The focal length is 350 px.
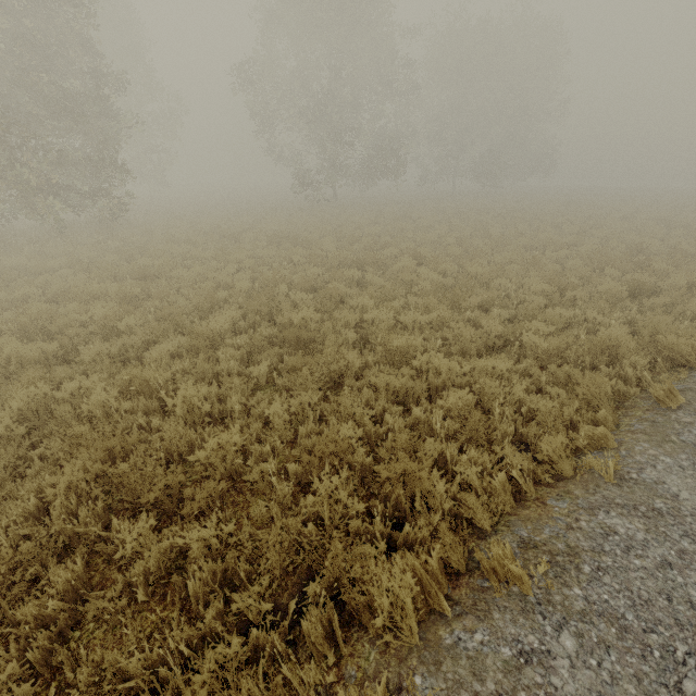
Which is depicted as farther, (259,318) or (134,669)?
(259,318)

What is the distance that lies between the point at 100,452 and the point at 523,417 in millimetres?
5605

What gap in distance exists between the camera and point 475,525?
11.8ft

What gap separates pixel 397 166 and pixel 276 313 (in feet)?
90.8

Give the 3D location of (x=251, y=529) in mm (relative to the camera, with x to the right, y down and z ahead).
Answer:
(-961, 1809, 3477)

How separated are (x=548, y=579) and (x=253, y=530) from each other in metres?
2.62

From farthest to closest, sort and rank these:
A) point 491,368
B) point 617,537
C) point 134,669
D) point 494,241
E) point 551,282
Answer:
point 494,241 > point 551,282 > point 491,368 > point 617,537 > point 134,669

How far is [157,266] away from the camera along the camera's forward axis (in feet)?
38.1

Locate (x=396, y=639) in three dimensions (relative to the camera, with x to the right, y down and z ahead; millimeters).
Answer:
(358, 2160, 2574)

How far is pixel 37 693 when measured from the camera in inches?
99.9

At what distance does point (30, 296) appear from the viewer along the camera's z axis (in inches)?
366

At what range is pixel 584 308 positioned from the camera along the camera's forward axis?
8.15 m

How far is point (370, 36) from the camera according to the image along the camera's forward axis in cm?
2650

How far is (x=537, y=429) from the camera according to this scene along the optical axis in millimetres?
4609

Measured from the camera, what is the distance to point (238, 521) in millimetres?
3750

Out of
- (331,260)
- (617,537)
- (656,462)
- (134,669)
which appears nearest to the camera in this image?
(134,669)

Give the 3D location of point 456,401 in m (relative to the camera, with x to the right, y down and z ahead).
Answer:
(1.52, 0.75, 4.88)

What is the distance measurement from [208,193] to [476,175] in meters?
34.5

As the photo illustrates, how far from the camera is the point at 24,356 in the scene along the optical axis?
6.12 meters

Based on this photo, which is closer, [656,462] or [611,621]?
[611,621]

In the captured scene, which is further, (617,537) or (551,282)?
(551,282)
